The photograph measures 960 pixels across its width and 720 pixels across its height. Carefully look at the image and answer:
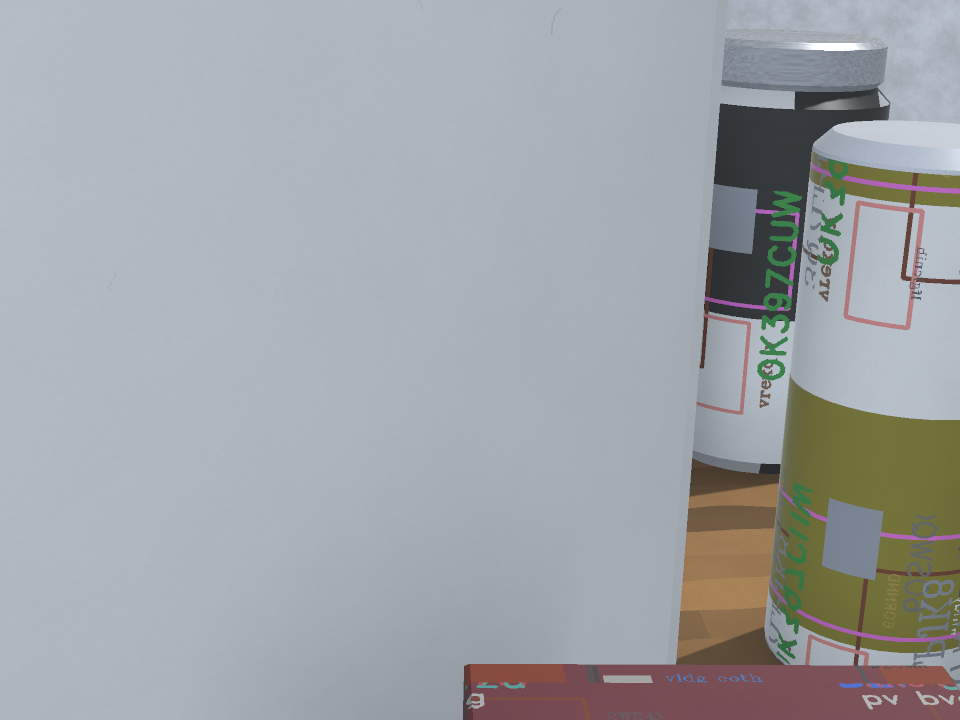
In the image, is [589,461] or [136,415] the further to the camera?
[589,461]

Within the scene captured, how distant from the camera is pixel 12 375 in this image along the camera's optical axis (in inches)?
6.48

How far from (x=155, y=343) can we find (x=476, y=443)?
0.060 meters

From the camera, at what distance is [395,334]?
0.661 feet

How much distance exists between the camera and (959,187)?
0.946 ft

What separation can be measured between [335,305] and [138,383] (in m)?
0.031

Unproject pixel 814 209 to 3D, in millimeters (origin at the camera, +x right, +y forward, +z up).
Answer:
(76, 313, 34)

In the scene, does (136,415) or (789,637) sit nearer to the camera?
(136,415)

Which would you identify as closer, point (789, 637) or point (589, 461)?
point (589, 461)

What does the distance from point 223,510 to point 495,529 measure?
0.173 ft

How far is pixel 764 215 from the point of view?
0.439 meters

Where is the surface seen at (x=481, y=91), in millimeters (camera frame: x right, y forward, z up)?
(0, 201, 39)

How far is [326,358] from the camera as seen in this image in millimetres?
194

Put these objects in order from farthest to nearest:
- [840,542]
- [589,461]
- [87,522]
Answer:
1. [840,542]
2. [589,461]
3. [87,522]

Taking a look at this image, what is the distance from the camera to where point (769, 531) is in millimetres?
425

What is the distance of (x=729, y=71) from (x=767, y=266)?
63 mm

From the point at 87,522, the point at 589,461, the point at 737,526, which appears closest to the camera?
the point at 87,522

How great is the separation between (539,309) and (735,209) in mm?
238

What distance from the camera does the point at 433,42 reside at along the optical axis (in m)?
0.193

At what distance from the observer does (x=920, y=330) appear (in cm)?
29.8

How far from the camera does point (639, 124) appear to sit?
0.224 m

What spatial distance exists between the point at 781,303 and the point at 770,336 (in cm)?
1.2

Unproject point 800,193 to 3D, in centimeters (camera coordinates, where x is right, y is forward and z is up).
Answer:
(10.2, 43.5, 5.3)
